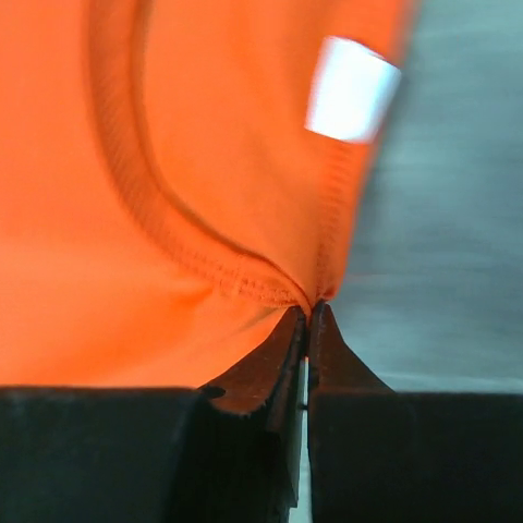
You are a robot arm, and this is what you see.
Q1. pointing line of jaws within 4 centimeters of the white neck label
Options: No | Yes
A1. No

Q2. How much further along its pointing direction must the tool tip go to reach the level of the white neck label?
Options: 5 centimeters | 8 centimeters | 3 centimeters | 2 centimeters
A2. 5 centimeters

